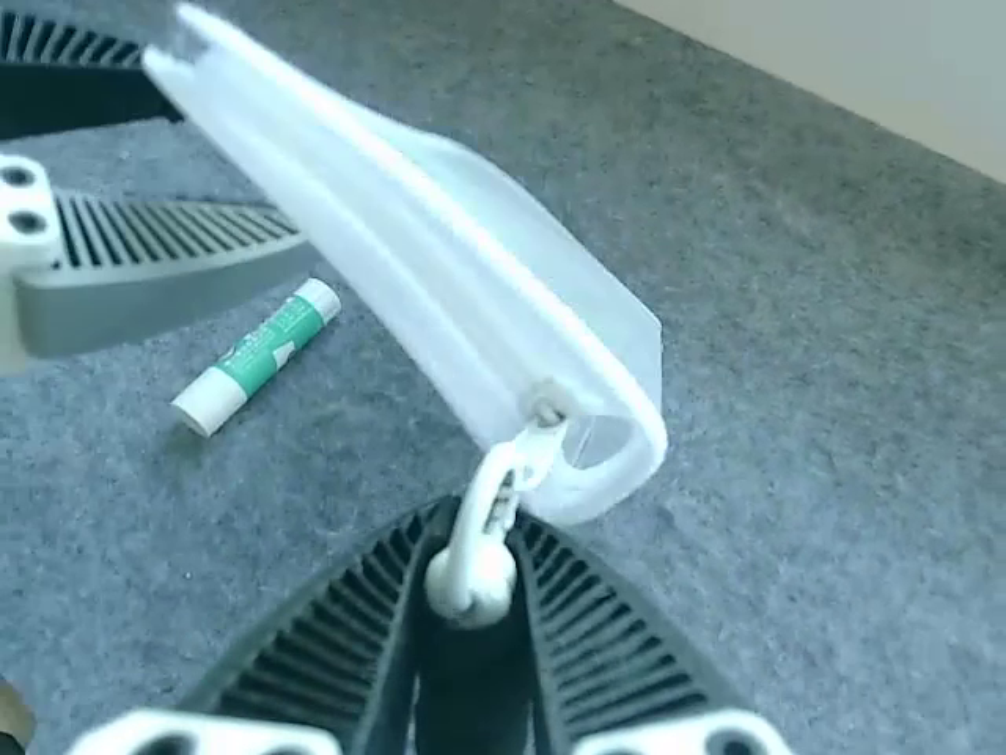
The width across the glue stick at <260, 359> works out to 1.9 cm.
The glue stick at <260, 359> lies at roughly 29.4 cm from the camera.
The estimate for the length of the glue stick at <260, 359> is 8.3 cm.
